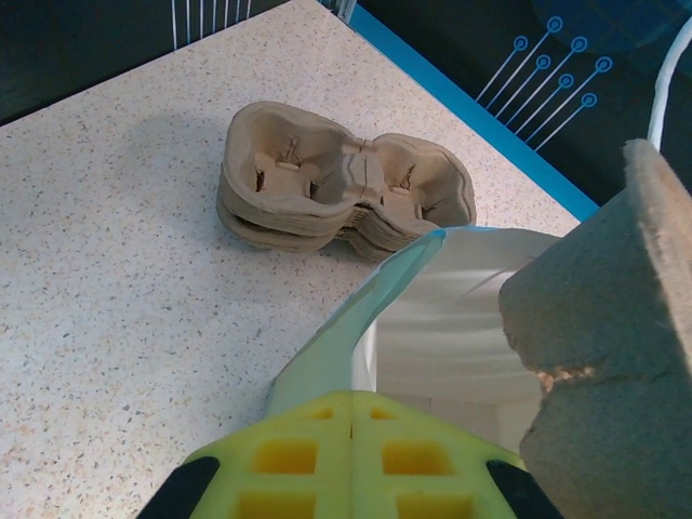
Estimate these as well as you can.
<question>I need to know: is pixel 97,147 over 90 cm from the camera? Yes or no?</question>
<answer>No</answer>
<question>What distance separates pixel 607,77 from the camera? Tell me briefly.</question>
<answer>The camera is 49 cm from pixel 607,77.</answer>
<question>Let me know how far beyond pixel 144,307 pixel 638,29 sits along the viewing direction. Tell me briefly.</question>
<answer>Something like 12 cm.</answer>
